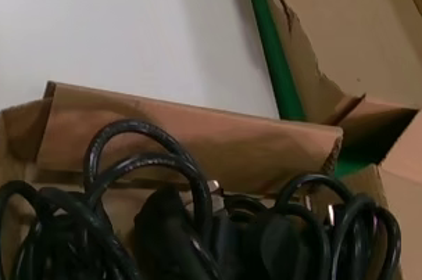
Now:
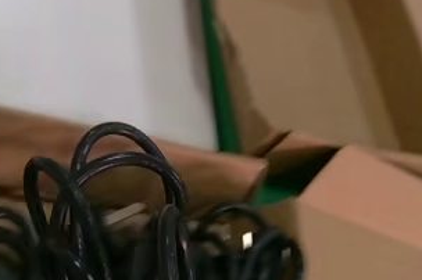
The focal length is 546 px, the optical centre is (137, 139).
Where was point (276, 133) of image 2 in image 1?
[350, 99]
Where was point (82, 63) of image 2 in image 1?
[135, 44]
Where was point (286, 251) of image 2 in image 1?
[375, 221]
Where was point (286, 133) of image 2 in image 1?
[360, 98]
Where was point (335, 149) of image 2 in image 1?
[413, 111]
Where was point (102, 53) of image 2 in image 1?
[153, 34]
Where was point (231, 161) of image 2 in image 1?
[304, 130]
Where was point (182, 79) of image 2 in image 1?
[238, 56]
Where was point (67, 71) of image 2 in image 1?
[120, 53]
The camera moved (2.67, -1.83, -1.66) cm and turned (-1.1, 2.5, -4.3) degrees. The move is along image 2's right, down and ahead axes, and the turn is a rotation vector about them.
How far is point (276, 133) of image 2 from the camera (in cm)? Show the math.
In image 1: (350, 99)
Lens distortion: small
With the camera's turn undone = (350, 99) rotated by (1.1, -2.5, 4.3) degrees = (326, 104)
Shift in x = 326 − 276 = 50 px
Pixels from centre = 326 − 137 = 189 px
Depth = (focal length × move right − pixels from centre × move ahead) / shift = (546 × 2.67 − 189 × (-1.66)) / 50 = (1457.82 − (-313.74)) / 50 = 1771.56 / 50 = 35.4 cm
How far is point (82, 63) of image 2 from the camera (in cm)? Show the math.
In image 1: (135, 44)
Lens distortion: small
With the camera's turn undone = (135, 44) rotated by (1.1, -2.5, 4.3) degrees = (119, 32)
Shift in x = 119 − 82 = 37 px
Pixels from centre = 119 − 137 = -18 px
Depth = (focal length × move right − pixels from centre × move ahead) / shift = (546 × 2.67 − (-18) × (-1.66)) / 37 = (1457.82 − 29.88) / 37 = 1427.94 / 37 = 38.6 cm
